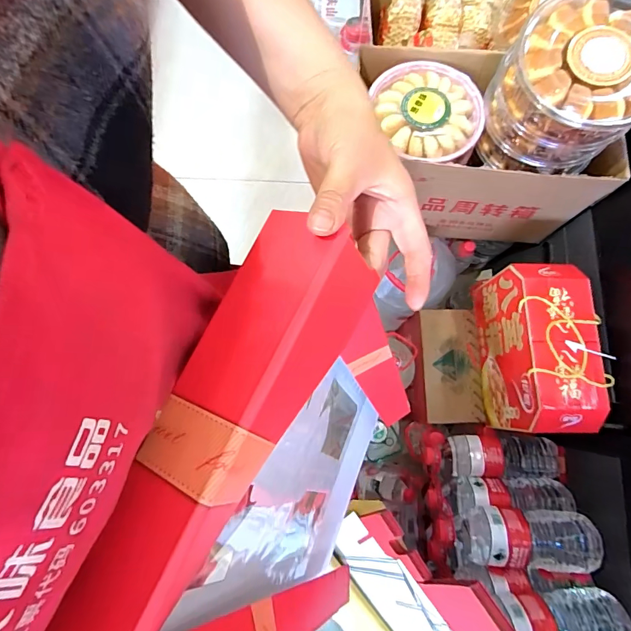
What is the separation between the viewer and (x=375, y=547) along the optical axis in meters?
0.788

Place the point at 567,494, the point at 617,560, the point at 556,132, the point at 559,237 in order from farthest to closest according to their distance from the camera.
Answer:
the point at 559,237 > the point at 567,494 > the point at 617,560 > the point at 556,132

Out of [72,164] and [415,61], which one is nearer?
[72,164]

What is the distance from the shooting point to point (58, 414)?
0.421ft

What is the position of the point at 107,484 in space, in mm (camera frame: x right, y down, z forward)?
(-78, 63, 154)

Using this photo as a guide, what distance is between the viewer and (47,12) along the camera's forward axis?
0.486ft

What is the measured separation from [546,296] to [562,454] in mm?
387

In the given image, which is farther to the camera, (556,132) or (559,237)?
(559,237)

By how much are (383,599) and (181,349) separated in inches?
31.76

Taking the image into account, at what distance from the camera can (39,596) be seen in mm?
139

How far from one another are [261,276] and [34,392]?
0.447 feet

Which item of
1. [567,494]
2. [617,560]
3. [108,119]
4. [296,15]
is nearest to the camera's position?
[108,119]

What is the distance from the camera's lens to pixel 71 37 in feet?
0.514

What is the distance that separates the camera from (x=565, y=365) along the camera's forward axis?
30.82 inches

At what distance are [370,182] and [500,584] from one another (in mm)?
885

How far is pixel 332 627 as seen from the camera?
0.969 meters

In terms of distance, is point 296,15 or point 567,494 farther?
point 567,494

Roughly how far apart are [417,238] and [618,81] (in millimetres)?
587

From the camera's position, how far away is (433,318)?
3.476 feet

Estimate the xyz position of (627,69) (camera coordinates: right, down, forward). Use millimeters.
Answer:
(469, -370, 596)

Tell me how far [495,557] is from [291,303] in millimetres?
824

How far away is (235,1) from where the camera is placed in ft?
0.788

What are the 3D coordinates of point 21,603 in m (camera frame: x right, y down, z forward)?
(-0.094, 0.092, 0.133)
